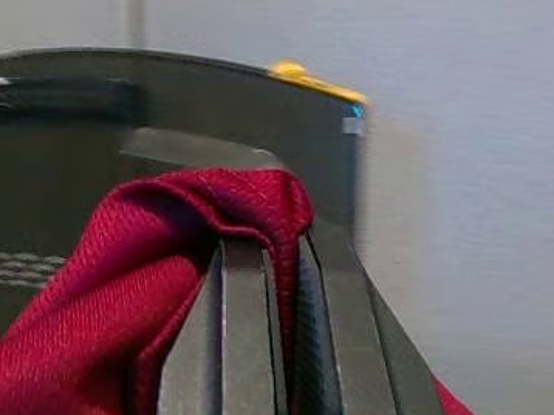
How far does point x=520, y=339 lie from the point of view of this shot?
Approximately 0.487 metres

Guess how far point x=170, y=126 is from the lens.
Approximately 0.389 metres

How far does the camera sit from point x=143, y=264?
Approximately 0.094 metres

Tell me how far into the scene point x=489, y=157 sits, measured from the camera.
Approximately 0.483 metres

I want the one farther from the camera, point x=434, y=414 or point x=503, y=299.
Point x=503, y=299

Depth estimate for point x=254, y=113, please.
Approximately 0.375 metres

